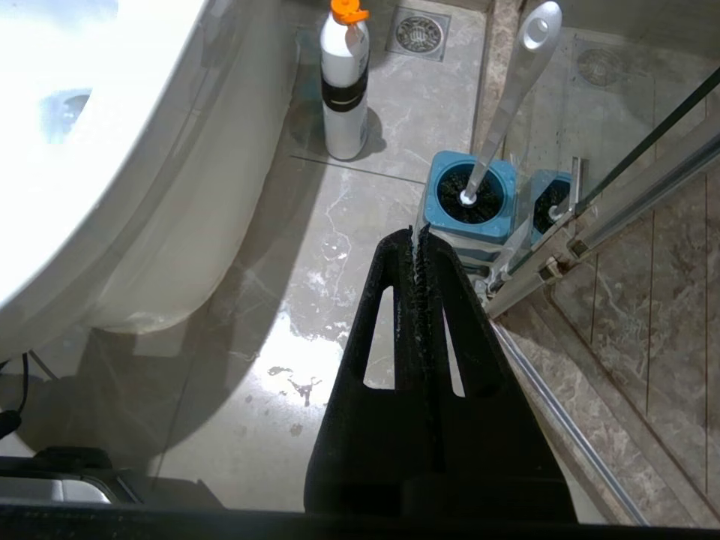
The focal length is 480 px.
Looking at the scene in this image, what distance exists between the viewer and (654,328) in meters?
0.68

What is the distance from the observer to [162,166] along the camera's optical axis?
0.36m

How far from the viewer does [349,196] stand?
0.74 m

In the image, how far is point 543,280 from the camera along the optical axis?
452 mm

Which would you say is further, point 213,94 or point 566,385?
point 566,385

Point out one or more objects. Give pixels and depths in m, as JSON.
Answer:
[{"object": "white cleaner bottle", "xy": [343, 83], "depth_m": 0.589}]

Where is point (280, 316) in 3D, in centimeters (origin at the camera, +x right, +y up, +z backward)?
(-11.3, -6.5, -68.8)

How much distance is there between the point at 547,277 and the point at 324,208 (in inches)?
15.32

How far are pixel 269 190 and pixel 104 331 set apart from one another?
1.019 feet

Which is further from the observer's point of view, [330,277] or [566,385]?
[330,277]

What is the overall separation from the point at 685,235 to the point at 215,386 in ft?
2.42

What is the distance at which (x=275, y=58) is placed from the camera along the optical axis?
2.276ft

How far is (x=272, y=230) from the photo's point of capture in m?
0.73

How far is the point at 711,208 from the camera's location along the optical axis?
747 mm

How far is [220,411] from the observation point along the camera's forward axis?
25.62 inches

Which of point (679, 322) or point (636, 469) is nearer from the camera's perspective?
point (636, 469)

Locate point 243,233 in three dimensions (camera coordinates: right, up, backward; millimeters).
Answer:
(-174, 54, -722)

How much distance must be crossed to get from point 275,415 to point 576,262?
436mm
